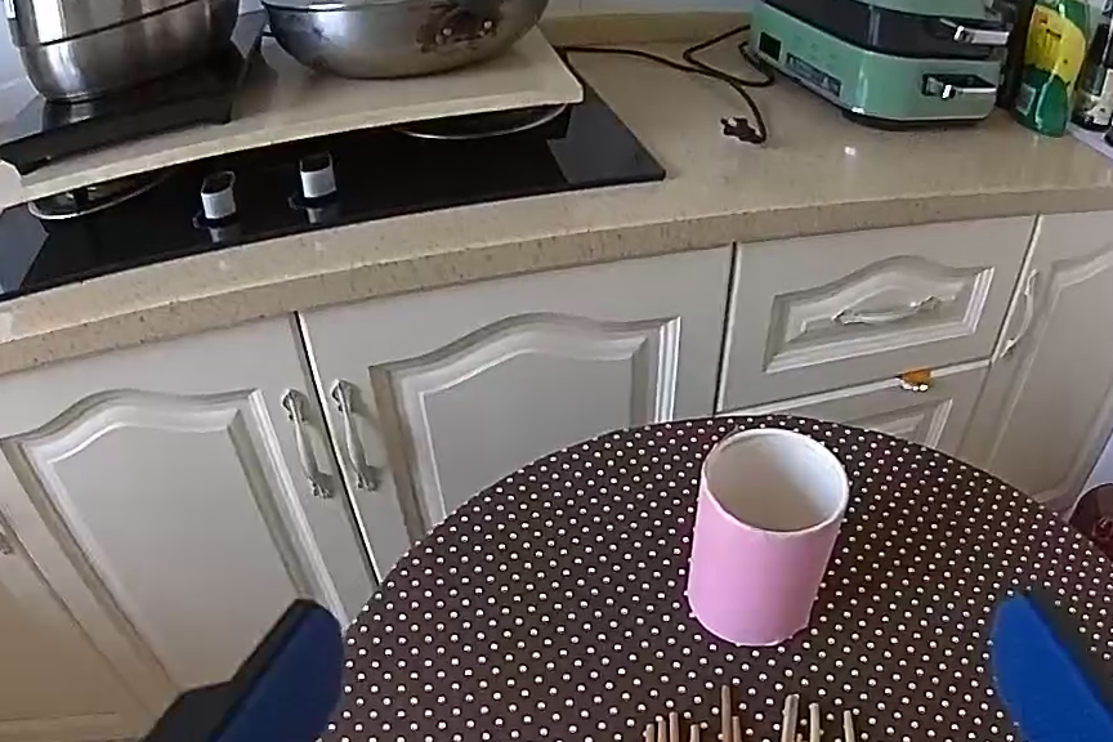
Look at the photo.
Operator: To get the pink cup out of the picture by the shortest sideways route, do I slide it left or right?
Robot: right
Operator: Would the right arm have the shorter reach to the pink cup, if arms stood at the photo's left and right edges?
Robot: yes
